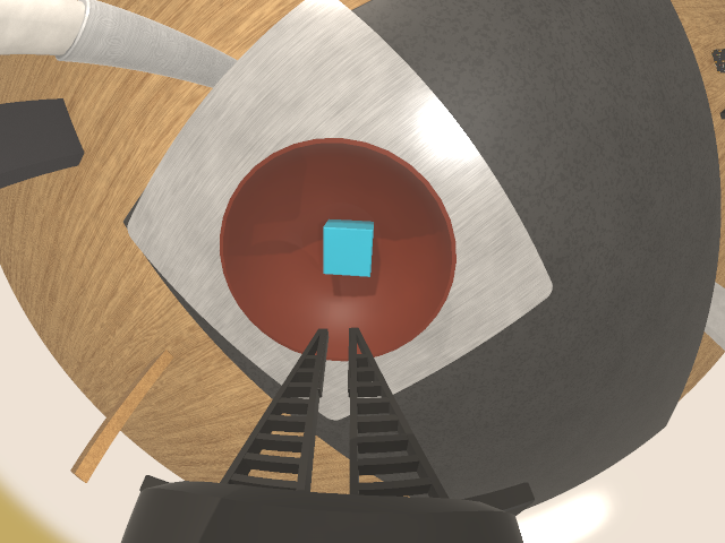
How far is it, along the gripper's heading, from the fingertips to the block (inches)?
3.7in
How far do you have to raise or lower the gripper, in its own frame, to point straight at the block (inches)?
0.2in up
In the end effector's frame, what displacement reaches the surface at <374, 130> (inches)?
0.9in right, 3.6in up and 4.8in forward
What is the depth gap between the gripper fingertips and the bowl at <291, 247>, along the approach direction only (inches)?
4.8in
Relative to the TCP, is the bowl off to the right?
No
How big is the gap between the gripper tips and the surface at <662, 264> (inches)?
16.6in
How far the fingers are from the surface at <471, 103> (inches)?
7.7in
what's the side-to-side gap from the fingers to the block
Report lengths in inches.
0.1in right
